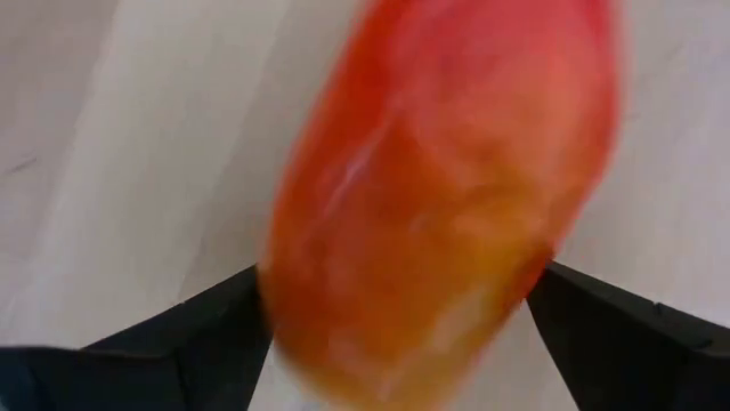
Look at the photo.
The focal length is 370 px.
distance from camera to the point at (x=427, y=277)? Somewhere near 9.9 cm.
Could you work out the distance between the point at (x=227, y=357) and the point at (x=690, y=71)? About 16.3 cm, straight-line.
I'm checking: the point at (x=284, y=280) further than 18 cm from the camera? No.
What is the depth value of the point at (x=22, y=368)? Its depth is about 3.5 cm.
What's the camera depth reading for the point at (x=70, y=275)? Maybe 11.1 cm.
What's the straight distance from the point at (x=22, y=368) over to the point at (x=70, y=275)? Estimated: 9.6 cm.
